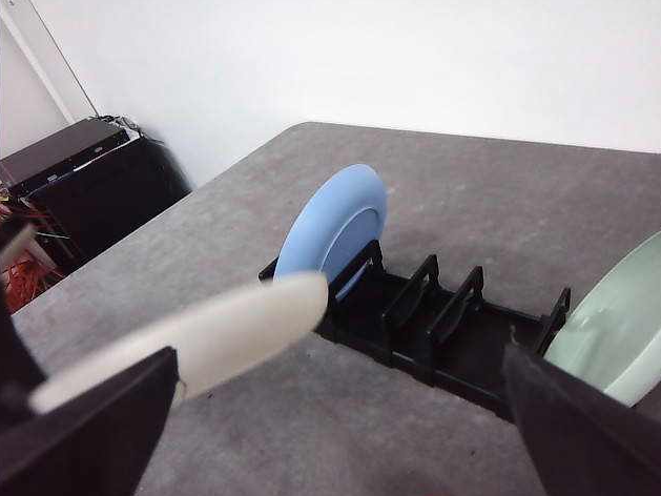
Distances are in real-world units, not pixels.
Based on this photo, what's the distance between the spot at pixel 244,83 and the spot at pixel 583,411? Just about 1.242 m.
How far away from the viewer does the spot at pixel 583,411 sit? Roughly 0.087 m from the viewpoint.
does the spot at pixel 322,283 sit closer to the lens than the spot at pixel 244,83 does
(Y/N) Y
If you measured straight from the spot at pixel 300,468 to the spot at pixel 133,391 with a ruler, what would you get? About 0.395 m, straight-line.
Which lies at a shorter distance from the camera: the spot at pixel 300,468 or the spot at pixel 221,311? The spot at pixel 221,311, I think.
Find which of the spot at pixel 133,391 and the spot at pixel 522,197 lies farther from the camera. the spot at pixel 522,197
